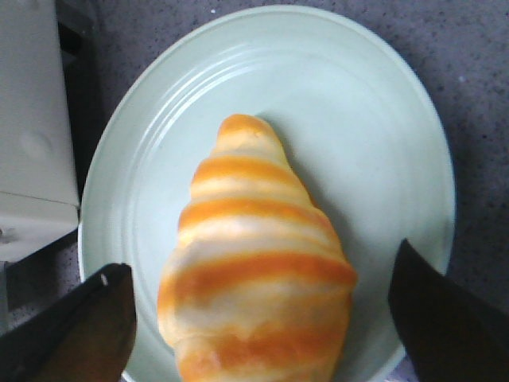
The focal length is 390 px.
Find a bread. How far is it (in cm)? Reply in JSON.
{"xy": [258, 280], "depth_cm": 12.8}
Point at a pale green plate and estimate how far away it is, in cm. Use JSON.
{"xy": [352, 114], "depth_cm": 18.5}
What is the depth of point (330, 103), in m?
0.193
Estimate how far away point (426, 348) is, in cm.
9.5
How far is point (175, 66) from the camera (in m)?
0.229
